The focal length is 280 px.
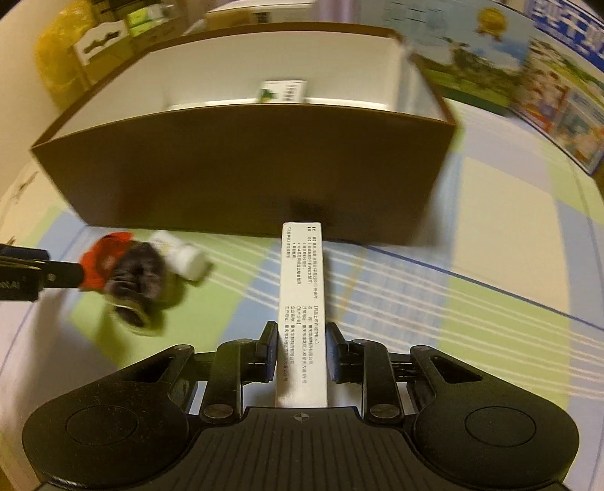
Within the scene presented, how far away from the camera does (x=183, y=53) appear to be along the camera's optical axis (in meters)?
0.308

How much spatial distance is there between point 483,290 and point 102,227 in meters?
0.375

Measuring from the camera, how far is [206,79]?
0.346 m

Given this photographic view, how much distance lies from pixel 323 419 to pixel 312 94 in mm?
395

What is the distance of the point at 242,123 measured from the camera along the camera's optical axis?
146 mm

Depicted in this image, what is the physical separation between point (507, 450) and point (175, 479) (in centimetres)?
6.4

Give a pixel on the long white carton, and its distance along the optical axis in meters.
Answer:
(302, 302), 0.139 meters

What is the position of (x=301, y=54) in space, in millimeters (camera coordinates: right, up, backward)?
(0, 249, -309)

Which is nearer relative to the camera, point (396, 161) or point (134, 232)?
point (396, 161)

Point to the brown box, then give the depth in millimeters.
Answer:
[241,166], 173 millimeters

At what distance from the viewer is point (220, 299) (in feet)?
0.670

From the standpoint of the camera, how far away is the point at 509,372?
157 mm

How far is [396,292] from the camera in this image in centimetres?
20.3

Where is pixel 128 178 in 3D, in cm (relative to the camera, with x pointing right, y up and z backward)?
(-13.5, 5.4, -18.8)

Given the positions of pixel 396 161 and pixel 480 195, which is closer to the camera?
pixel 396 161

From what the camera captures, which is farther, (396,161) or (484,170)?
(484,170)

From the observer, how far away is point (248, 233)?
234 millimetres

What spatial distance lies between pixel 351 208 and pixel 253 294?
0.310 feet

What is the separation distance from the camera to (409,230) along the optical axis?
0.679ft
